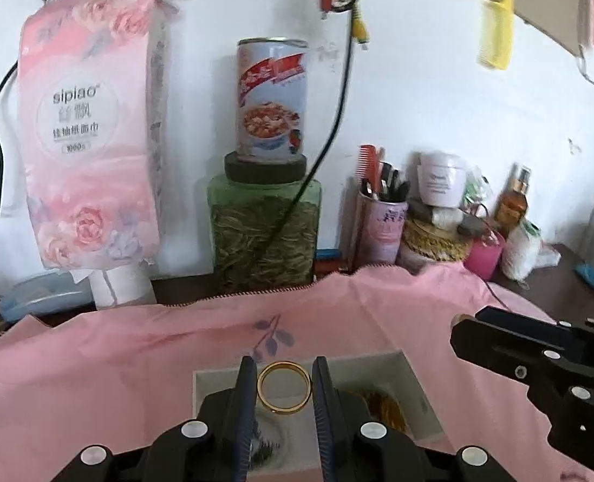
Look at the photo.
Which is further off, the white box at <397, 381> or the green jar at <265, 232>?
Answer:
the green jar
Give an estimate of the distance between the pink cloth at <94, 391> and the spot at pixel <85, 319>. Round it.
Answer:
0.08m
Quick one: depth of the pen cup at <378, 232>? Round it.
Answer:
0.41m
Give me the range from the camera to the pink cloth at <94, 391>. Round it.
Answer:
0.25m
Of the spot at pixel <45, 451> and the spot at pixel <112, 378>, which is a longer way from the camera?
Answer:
the spot at pixel <112, 378>
